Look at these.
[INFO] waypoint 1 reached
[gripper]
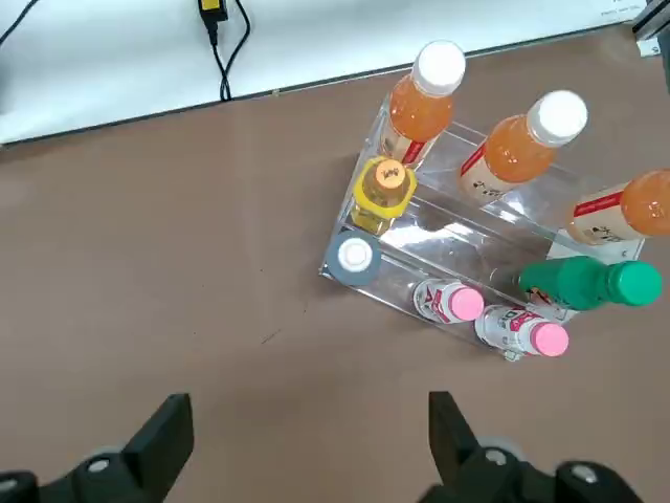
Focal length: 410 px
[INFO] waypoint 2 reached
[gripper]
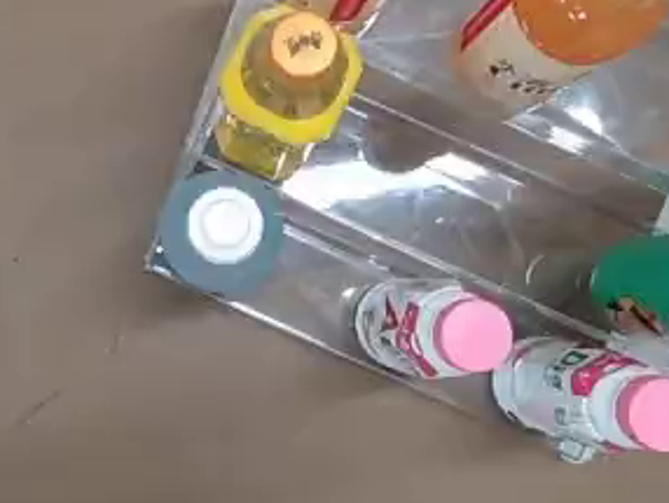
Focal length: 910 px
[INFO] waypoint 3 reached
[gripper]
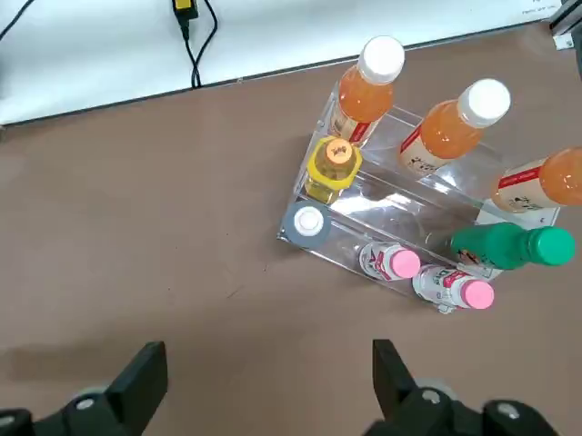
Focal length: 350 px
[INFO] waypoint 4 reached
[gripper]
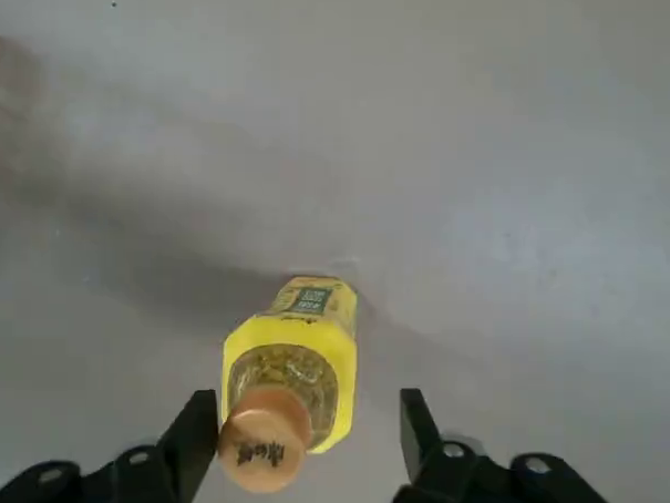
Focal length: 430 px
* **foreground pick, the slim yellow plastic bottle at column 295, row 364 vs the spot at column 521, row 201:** slim yellow plastic bottle at column 295, row 364
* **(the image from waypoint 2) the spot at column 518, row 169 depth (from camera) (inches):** 27.1
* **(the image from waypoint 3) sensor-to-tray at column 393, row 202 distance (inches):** 26.2
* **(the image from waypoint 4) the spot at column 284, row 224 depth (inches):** 13.6
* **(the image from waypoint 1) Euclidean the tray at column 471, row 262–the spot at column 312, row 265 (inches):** 10.3
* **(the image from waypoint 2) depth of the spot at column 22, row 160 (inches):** 26.1
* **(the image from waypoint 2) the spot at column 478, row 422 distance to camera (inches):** 27.8
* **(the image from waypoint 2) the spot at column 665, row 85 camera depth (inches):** 20.8
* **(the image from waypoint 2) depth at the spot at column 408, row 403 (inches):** 27.6
